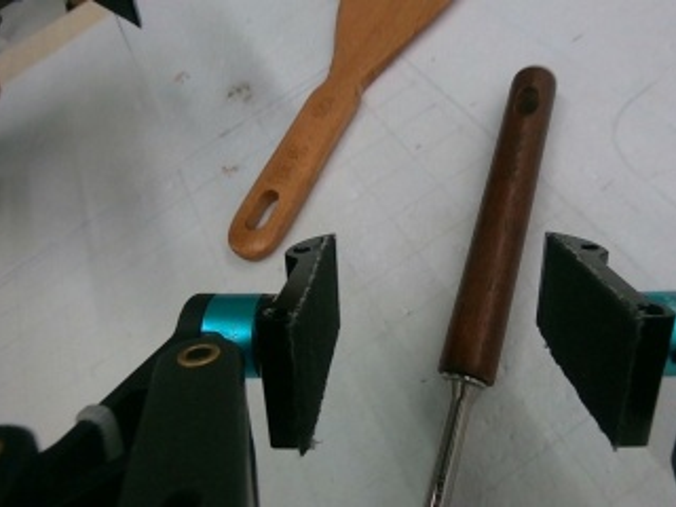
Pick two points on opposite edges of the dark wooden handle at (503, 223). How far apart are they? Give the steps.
Physical size ≈ 1.6 cm
Endpoints: (478, 217), (525, 229)
Size in pixels = sqrt((525 - 478)^2 + (229 - 217)^2) = 49 px
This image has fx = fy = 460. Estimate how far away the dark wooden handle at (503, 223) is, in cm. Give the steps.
Depth = focal length * physical size / size in pixels = 460 * 1.6 / 49 = 15.0 cm
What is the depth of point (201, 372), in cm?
6.4
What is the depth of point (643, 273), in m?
0.147
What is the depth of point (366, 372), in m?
0.156
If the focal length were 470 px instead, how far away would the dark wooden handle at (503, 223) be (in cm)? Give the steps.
Depth = focal length * physical size / size in pixels = 470 * 1.6 / 49 = 15.3 cm
